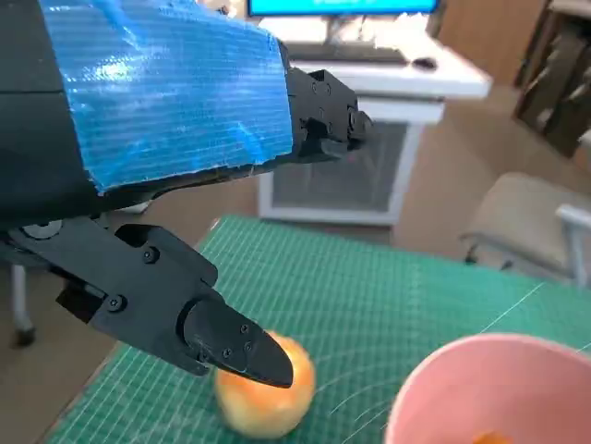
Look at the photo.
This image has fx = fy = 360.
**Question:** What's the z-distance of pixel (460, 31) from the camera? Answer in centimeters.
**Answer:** approximately 307.7 centimeters

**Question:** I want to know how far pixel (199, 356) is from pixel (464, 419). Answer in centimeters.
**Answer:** approximately 25.1 centimeters

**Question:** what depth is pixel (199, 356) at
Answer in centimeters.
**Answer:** approximately 9.2 centimeters

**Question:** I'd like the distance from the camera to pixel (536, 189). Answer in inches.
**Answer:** approximately 46.5 inches

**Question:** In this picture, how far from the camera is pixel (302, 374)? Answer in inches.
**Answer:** approximately 10.9 inches

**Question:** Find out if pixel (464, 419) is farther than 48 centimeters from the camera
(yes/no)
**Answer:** no

